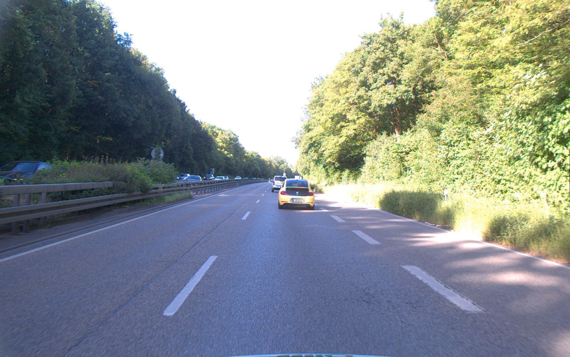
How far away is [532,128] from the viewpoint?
51.5 feet

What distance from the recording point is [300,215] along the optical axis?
63.5 feet

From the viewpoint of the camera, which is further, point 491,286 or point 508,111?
point 508,111

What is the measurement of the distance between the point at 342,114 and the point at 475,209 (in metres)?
38.0

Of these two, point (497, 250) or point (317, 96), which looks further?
point (317, 96)

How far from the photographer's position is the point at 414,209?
20485 millimetres

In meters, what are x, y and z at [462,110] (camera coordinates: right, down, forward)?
(8.57, -3.06, 23.74)

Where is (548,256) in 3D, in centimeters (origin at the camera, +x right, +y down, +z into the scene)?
(548, 163, 1013)

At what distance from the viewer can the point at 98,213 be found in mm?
15281

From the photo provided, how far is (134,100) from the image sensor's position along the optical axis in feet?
196

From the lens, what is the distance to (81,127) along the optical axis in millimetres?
55320

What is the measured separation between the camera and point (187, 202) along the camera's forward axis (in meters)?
25.5

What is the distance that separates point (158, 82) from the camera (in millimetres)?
72506

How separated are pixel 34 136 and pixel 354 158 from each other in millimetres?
36847

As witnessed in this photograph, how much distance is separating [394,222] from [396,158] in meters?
23.4

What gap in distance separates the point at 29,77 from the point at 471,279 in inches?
1614

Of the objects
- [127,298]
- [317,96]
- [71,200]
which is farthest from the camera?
[317,96]

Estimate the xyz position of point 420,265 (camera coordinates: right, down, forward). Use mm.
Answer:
(2345, 1530, 8612)

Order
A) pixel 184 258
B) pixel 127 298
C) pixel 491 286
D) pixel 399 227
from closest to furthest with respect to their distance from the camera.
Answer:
1. pixel 127 298
2. pixel 491 286
3. pixel 184 258
4. pixel 399 227

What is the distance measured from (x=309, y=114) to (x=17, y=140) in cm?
3635

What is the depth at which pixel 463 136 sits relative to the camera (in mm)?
23669

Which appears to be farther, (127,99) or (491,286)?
(127,99)

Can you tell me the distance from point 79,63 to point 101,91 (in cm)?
1494
